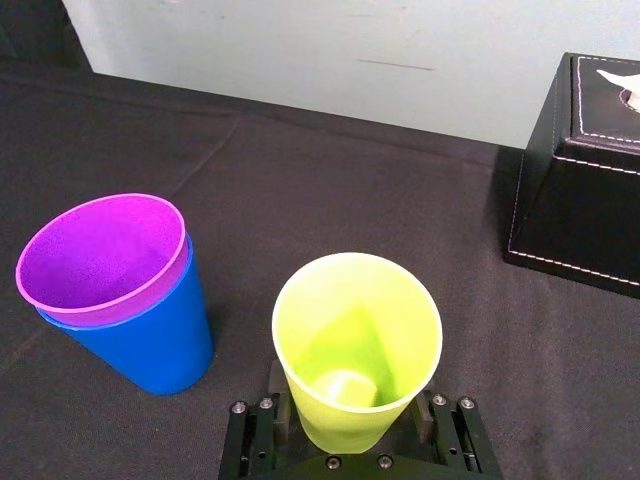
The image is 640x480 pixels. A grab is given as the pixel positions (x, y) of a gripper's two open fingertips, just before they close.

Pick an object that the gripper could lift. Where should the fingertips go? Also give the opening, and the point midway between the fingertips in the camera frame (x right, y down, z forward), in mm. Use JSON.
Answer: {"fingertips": [[30, 344], [215, 244]], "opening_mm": 85, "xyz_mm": [-86, 19, 176]}

